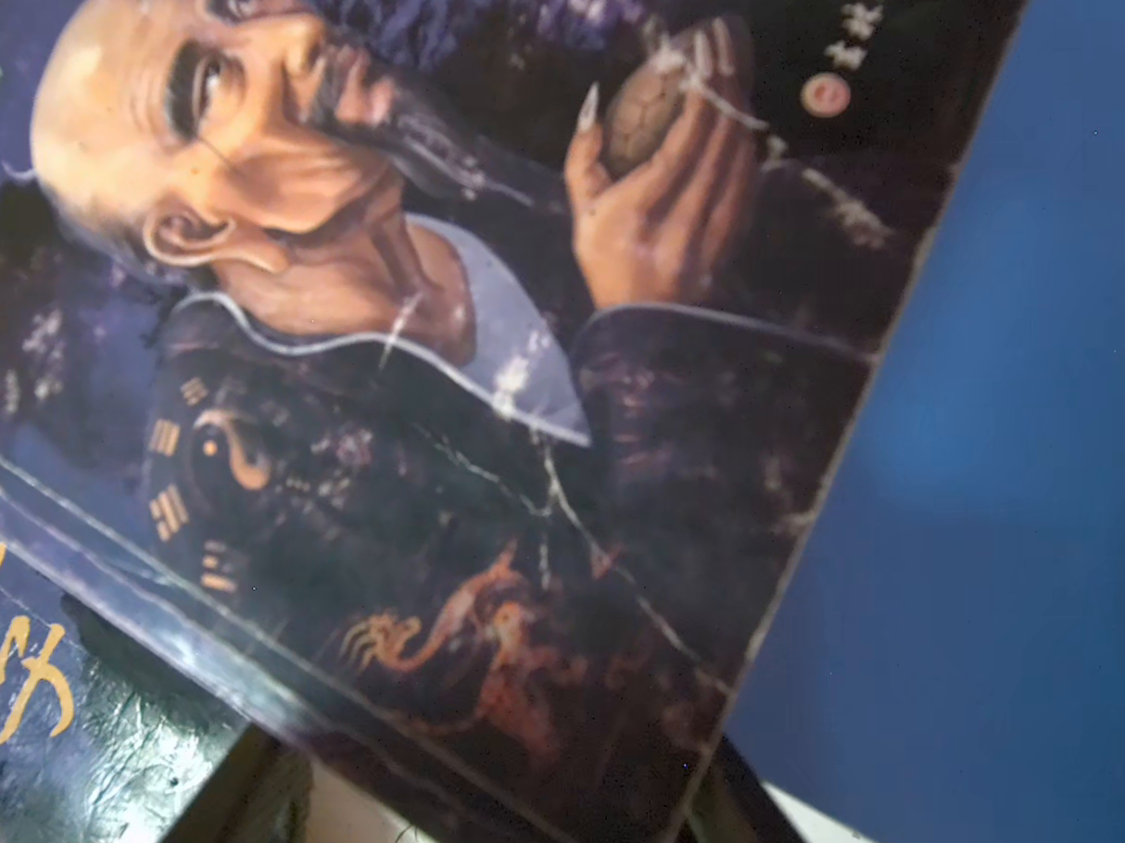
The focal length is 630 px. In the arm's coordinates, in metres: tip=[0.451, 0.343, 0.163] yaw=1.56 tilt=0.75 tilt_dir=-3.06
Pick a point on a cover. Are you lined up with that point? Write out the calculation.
Cover: at (332, 198)
Where the gripper would land if lowered straight down: (466, 714)
Offset right in the image ~ -0.013 m
Offset up in the image ~ 0.061 m
Image right, in the arm's axes = (cos(yaw), sin(yaw)) = (cos(1.56), sin(1.56)) = (0.011, 1.000)
Image up, in the arm's axes = (-sin(yaw), cos(yaw)) = (-1.000, 0.011)
Move = offset right * image right + offset up * image up = -0.013 * (0.011, 1.000) + 0.061 * (-1.000, 0.011) = (-0.061, -0.012) m
New position = tip + move = (0.451, 0.343) + (-0.061, -0.012) = (0.390, 0.331) m
Length of the move = sqrt((-0.061)**2 + (-0.012)**2) = 0.062 m
Lined up (within 0.02 m)? 0.062 >= 0.02, so no
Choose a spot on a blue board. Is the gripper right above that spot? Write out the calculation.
Blue board: at (1023, 692)
Where the gripper would land if lowered straight down: (466, 714)
Offset right in the image ~ 0.084 m
Offset up in the image ~ 0.002 m
Image right, in the arm's axes = (cos(yaw), sin(yaw)) = (cos(1.56), sin(1.56)) = (0.011, 1.000)
Image up, in the arm's axes = (-sin(yaw), cos(yaw)) = (-1.000, 0.011)
Move = offset right * image right + offset up * image up = 0.084 * (0.011, 1.000) + 0.002 * (-1.000, 0.011) = (-0.001, 0.084) m
New position = tip + move = (0.451, 0.343) + (-0.001, 0.084) = (0.450, 0.427) m
Length of the move = sqrt((-0.001)**2 + 0.084**2) = 0.084 m
Lined up (within 0.02 m)? 0.084 >= 0.02, so no
